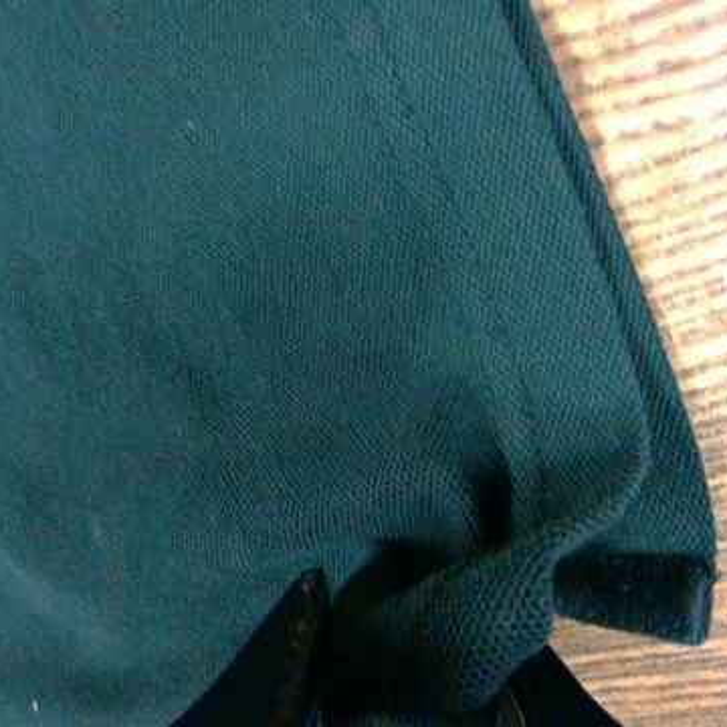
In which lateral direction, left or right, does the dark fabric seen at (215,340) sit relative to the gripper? Left
